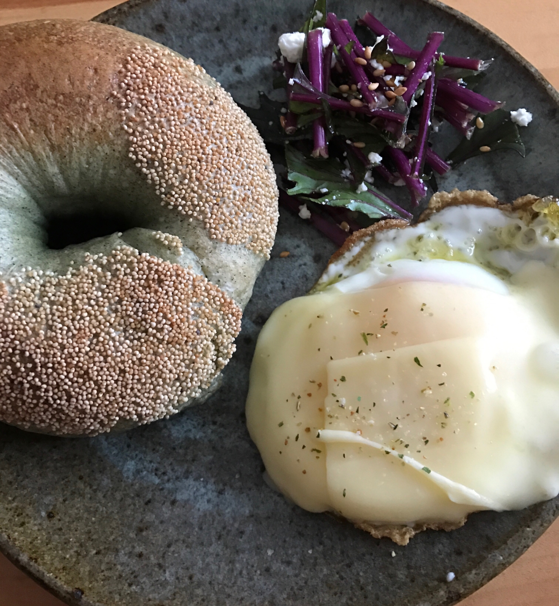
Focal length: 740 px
Can you tell how far the dark green leaf at (334, 184) is from the camera? [cm] 19.9 cm
hey which is further back, the purple stem at (320, 85) or the point at (104, 53) The purple stem at (320, 85)
Compute the depth of the point at (457, 89) in camera coordinates. [cm] 20.0 cm
Tell me how far into the scene the point at (406, 169) sits, measured from the camera. [cm] 19.9 cm
Tell me the distance from the viewpoint to the point at (477, 236). [cm] 19.7 cm
What's the distance between the purple stem at (320, 85) and the dark green leaf at (334, 184)? [cm] 2.6 cm
